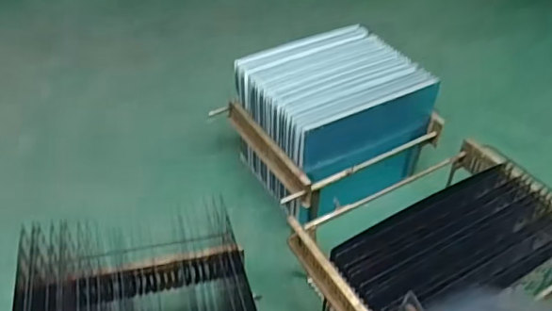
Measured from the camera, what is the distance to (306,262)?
108.8 centimetres

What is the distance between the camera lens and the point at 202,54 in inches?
82.00

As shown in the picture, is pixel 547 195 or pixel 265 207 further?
pixel 265 207

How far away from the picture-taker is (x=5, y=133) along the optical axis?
163.2cm

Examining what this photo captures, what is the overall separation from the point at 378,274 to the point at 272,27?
56.06 inches

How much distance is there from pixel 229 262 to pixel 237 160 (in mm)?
758

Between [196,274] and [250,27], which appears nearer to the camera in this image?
[196,274]

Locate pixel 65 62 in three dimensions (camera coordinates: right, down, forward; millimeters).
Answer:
(-739, -326, 1867)

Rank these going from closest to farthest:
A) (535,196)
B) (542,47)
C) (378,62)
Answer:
(535,196), (378,62), (542,47)

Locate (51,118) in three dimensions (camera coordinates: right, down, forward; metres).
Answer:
(-0.700, -0.116, 1.658)

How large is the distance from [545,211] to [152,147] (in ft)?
3.488

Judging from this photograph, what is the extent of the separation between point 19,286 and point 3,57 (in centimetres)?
137.6

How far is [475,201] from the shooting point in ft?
3.888

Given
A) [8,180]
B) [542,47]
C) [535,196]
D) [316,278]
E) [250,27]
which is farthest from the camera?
[250,27]

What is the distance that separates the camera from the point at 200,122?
65.32 inches

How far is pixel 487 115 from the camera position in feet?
6.038

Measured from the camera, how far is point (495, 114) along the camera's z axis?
5.971ft

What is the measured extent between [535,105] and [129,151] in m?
1.306

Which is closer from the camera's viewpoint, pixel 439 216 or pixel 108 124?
pixel 439 216

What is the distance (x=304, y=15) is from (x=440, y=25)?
0.561m

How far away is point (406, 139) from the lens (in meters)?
1.392

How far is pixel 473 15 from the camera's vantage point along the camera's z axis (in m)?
2.155

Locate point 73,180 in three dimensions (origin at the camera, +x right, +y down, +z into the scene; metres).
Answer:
(-0.573, 0.070, 1.502)
